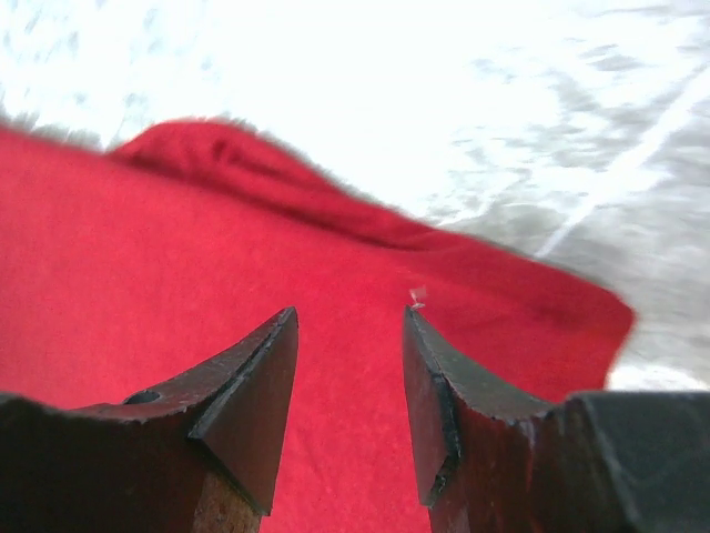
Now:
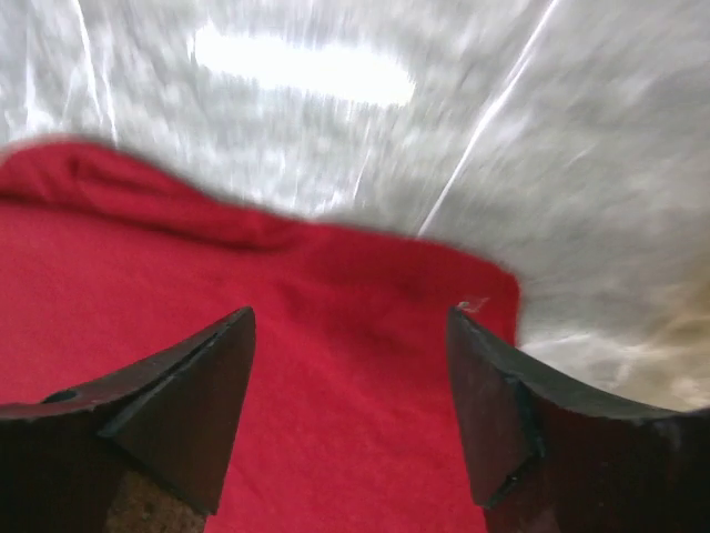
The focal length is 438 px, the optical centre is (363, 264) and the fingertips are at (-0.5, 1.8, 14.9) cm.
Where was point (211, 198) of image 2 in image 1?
[347, 193]
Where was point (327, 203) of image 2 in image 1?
[456, 217]
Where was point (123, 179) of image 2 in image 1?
[263, 166]
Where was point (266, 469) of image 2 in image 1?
[332, 450]
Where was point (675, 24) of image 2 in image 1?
out of view
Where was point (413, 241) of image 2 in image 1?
[529, 263]
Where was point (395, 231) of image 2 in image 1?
[513, 251]
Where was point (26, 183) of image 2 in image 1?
[172, 158]
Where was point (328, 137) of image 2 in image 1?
[467, 158]
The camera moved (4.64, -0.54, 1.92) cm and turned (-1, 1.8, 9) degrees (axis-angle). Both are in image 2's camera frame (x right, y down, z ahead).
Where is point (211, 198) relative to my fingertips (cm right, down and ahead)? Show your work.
Match in image 1: (347, 193)
Lens distortion: small
With the camera's turn undone = (347, 193) rotated by (1, -1.8, -9) degrees = (322, 189)
Shift in x = 322 − 211 = 111 px
Pixels from centre = 322 − 363 = -41 px
Depth = (focal length × move right − pixels from centre × move ahead) / shift = (438 × 4.64 − (-41) × 1.92) / 111 = (2032.32 − (-78.72)) / 111 = 2111.04 / 111 = 19.0 cm
Right of the camera = (x − centre x) × depth / focal length = (211 − 363) × 19.0 / 438 = -6.6 cm
Down from the camera = (y − centre y) × depth / focal length = (198 − 264) × 19.0 / 438 = -2.9 cm
Offset = (right, down, depth) − fingertips = (-6.6, -2.9, 19.0) − (-0.5, 1.8, 14.9) = (-6.1, -4.7, 4.1) cm
If I closed now, would that point be between the fingertips? no
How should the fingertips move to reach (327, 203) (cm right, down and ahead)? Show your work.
Match in image 1: (456, 217)
Lens distortion: small
With the camera's turn undone = (456, 217) rotated by (1, -1.8, -9) degrees = (433, 197)
Shift in x = 433 − 327 = 106 px
Pixels from centre = 433 − 363 = 70 px
Depth = (focal length × move right − pixels from centre × move ahead) / shift = (438 × 4.64 − 70 × 1.92) / 106 = (2032.32 − 134.4) / 106 = 1897.92 / 106 = 17.9 cm
Right of the camera = (x − centre x) × depth / focal length = (327 − 363) × 17.9 / 438 = -1.5 cm
Down from the camera = (y − centre y) × depth / focal length = (203 − 264) × 17.9 / 438 = -2.5 cm
Offset = (right, down, depth) − fingertips = (-1.5, -2.5, 17.9) − (-0.5, 1.8, 14.9) = (-1.0, -4.3, 3.0) cm
If I closed now, would that point be between the fingertips? no
